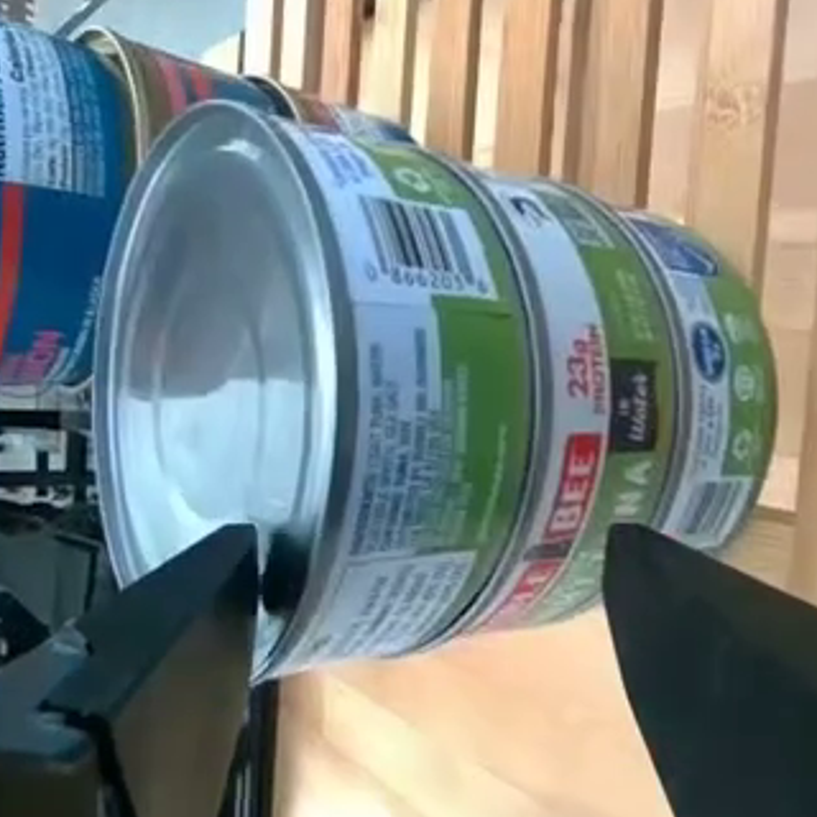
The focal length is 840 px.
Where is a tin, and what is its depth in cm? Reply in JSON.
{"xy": [315, 394], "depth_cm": 10.3}
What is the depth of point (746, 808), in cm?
7.7
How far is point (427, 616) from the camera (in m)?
0.117
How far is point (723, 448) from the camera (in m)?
0.134
